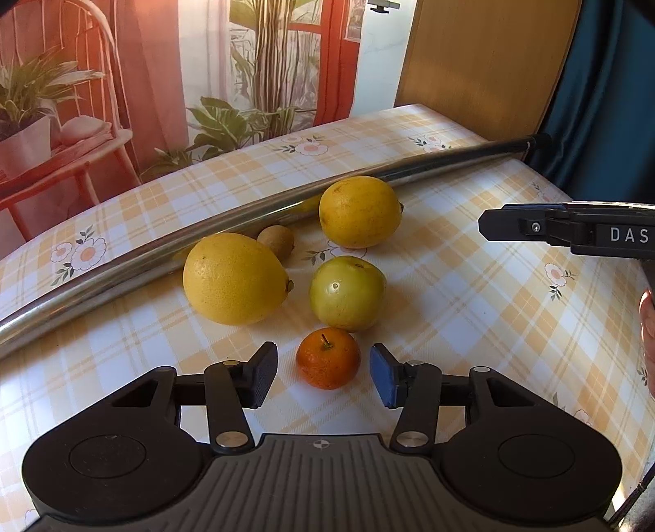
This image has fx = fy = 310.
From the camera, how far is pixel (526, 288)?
0.236 m
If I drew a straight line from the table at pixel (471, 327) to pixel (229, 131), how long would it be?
0.578 m
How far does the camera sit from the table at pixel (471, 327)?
0.207 m
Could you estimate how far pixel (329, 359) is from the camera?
0.155 m
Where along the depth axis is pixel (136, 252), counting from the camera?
0.185 m
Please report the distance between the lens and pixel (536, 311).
0.221 m
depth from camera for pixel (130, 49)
0.330 m
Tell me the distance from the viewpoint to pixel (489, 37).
0.370 m
